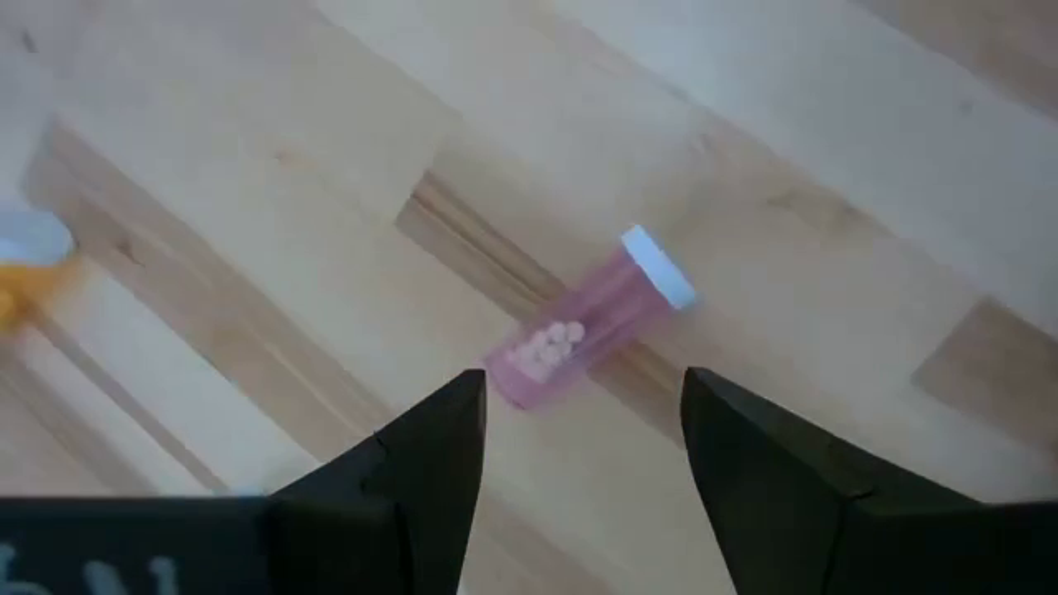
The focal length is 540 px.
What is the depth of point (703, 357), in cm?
16.5
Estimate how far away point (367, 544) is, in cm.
5.0
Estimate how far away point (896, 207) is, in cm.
14.9
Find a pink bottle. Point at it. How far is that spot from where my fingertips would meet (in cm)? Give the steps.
Where the fingertips would meet: at (588, 391), depth ≈ 10.9 cm
Pink bottle: at (589, 337), depth ≈ 17.3 cm
Ahead = object depth − fingertip depth = 17.3 − 10.9 = 6.4 cm
Right of the fingertips ≈ 0.6 cm
Down from the fingertips ≈ -0.6 cm
Straight-line distance = √(ahead² + right² + down²) = √(6.4² + 0.6² + (-0.6)²) = 6.5 cm
